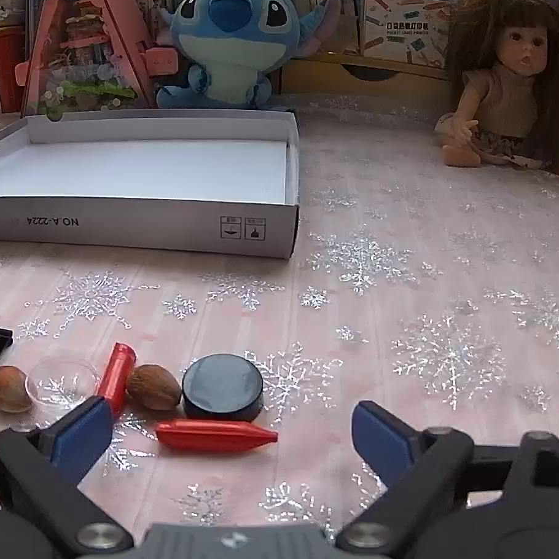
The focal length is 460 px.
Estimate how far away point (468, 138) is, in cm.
41.2
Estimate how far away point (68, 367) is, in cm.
19.7
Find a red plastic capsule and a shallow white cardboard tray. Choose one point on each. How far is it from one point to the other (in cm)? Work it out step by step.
Red plastic capsule: at (217, 436), depth ≈ 16.2 cm
Shallow white cardboard tray: at (94, 223), depth ≈ 26.8 cm
Difference across the image ≈ 12.4 cm
Depth difference = 26.8 − 16.2 = 10.6 cm
Distance = √(difference across the image² + depth difference²) = √(12.4² + 10.6²) = 16.3 cm
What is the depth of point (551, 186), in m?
0.405
